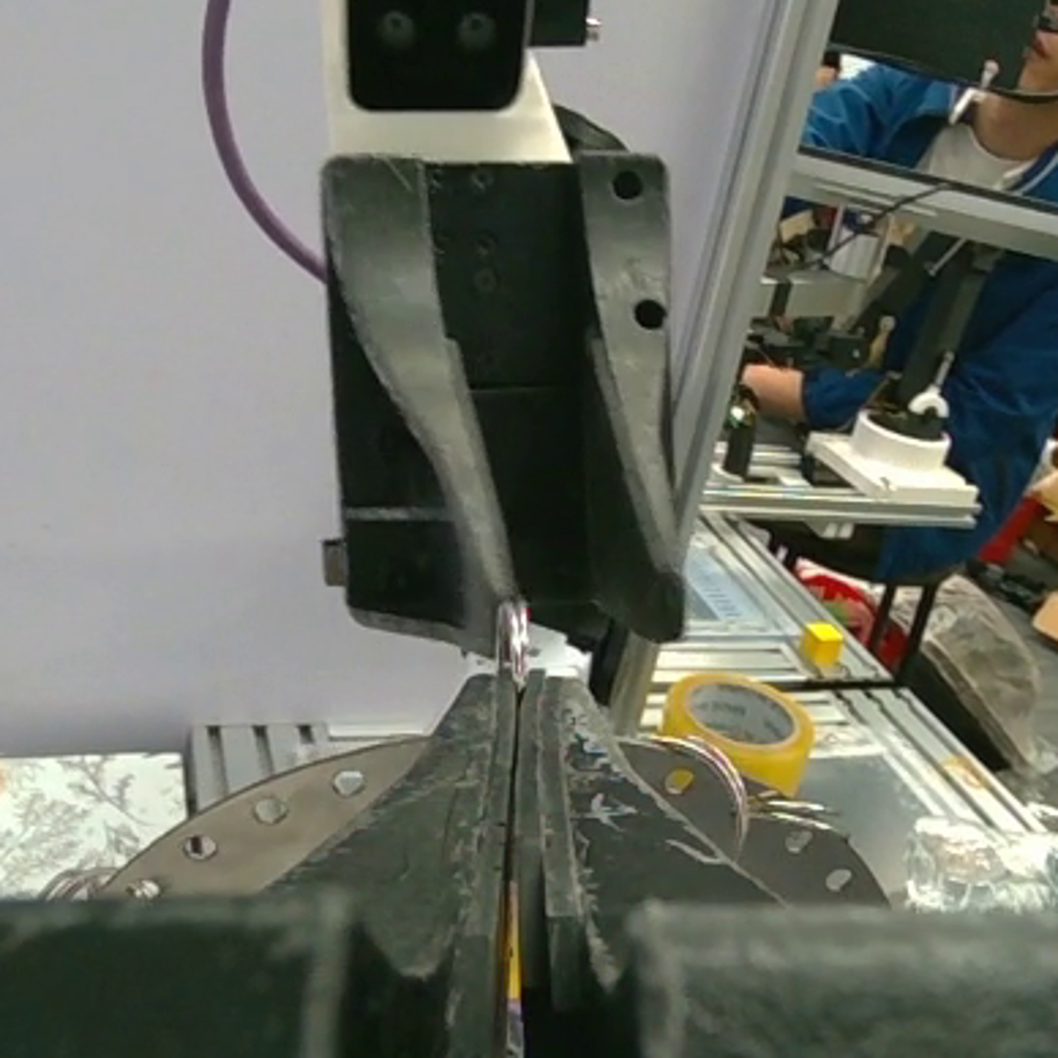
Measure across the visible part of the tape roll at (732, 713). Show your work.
True span ≈ 10.8 cm
Opposite edges: (671, 686), (807, 756)
Apparent span = √((807 - 671)² + (756 - 686)²) = 153 px
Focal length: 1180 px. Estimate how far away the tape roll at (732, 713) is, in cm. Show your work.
Distance = focal length · true span / apparent span = 1180 · 10.8 / 153 = 83.3 cm
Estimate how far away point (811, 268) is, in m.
0.952
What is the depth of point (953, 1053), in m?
0.031
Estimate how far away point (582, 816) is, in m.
0.094
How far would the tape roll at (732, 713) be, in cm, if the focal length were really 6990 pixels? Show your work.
Distance = focal length · true span / apparent span = 6990 · 10.8 / 153 = 493.4 cm
